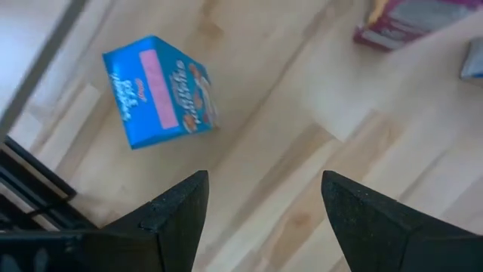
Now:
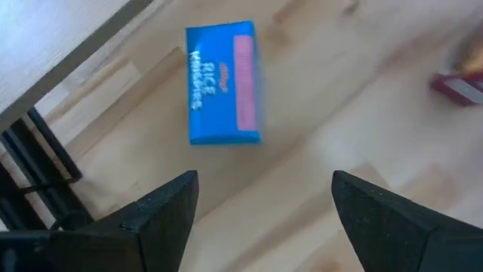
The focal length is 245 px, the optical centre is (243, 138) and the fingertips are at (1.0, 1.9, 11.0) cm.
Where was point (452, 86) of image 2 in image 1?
[368, 37]
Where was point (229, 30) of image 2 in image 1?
[136, 48]
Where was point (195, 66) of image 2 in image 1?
[116, 85]
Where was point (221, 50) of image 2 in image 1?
[133, 67]
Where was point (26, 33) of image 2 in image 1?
out of view
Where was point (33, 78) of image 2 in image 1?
out of view
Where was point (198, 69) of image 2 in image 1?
[120, 88]
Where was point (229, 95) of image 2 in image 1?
[148, 103]
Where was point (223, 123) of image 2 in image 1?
[151, 126]
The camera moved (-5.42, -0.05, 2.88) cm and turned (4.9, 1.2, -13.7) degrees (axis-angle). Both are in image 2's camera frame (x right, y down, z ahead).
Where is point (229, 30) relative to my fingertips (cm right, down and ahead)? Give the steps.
Same point in image 1: (136, 48)
Lens distortion: small
Without the rotation = (136, 48) rotated by (-4.9, -1.2, 13.7) degrees = (155, 48)
Shift in x = 155 - 229 = -74 px
Pixels from centre = 155 - 243 = -88 px
Depth = (focal length * move right - pixels from centre * move ahead) / shift = (245 * (-5.42) - (-88) * 2.88) / (-74) = (-1327.9 - (-253.44)) / (-74) = -1074.46 / (-74) = 14.5 cm
Right of the camera = (x - centre x) * depth / focal length = (229 - 243) * 14.5 / 245 = -0.8 cm
Down from the camera = (y - centre y) * depth / focal length = (30 - 138) * 14.5 / 245 = -6.4 cm
Offset = (right, down, depth) - fingertips = (-0.8, -6.4, 14.5) - (1.0, 1.9, 11.0) = (-1.8, -8.3, 3.5) cm
Between the fingers? no
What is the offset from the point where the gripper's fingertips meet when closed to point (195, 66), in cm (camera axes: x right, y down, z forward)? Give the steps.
Same point in image 1: (116, 85)
Lens distortion: small
Without the rotation = (116, 85) rotated by (-4.9, -1.2, 13.7) degrees = (126, 77)
Shift in x = 126 - 195 = -69 px
Pixels from centre = 126 - 243 = -117 px
Depth = (focal length * move right - pixels from centre * move ahead) / shift = (245 * (-5.42) - (-117) * 2.88) / (-69) = (-1327.9 - (-336.96)) / (-69) = -990.94 / (-69) = 14.4 cm
Right of the camera = (x - centre x) * depth / focal length = (195 - 243) * 14.4 / 245 = -2.8 cm
Down from the camera = (y - centre y) * depth / focal length = (66 - 138) * 14.4 / 245 = -4.2 cm
Offset = (right, down, depth) - fingertips = (-2.8, -4.2, 14.4) - (1.0, 1.9, 11.0) = (-3.8, -6.1, 3.4) cm
Between the fingers? no
